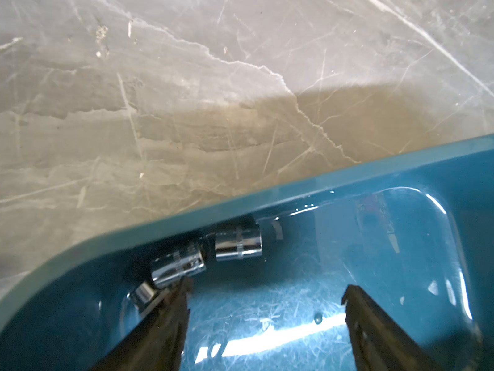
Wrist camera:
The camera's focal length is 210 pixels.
Q: In a copy of this image mirrored left-to-right, is the small socket at (145,294) to the left or right of the end socket at (238,246)?
(1) left
(2) right
A: (2)
Q: If a conveyor moved the small socket at (145,294) sideways until it reached the gripper, would it carry the small socket at (145,294) right or left in the camera image?
(1) right
(2) left
A: (1)
